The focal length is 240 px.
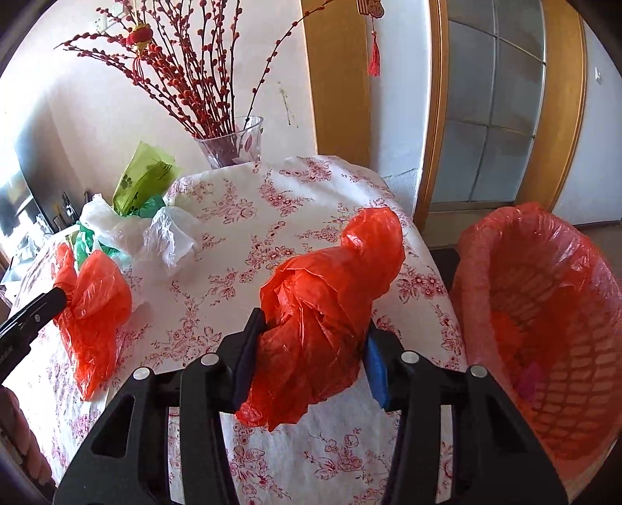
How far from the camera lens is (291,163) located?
26.8cm

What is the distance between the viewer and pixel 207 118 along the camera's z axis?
336mm

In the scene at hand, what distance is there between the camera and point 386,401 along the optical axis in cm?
6.4

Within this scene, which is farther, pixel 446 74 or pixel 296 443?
pixel 446 74

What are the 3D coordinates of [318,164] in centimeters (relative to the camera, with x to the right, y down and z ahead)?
(1.1, -10.4, 27.1)

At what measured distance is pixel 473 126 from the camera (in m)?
0.866

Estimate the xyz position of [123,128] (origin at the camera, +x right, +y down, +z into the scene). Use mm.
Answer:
(-638, -423, 546)

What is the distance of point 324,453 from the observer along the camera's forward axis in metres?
0.093

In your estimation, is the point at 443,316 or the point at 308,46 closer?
the point at 443,316

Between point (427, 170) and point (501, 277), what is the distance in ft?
2.067

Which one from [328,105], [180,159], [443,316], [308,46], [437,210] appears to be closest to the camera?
[443,316]

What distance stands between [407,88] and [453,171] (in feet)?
2.336

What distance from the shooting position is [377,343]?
0.089 meters

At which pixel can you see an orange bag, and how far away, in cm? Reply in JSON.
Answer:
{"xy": [331, 310], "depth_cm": 9.7}

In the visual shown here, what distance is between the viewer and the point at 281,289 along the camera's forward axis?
0.112m

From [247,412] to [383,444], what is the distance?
7.6 centimetres

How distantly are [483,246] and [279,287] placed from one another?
0.162 meters

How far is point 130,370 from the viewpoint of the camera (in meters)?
0.125
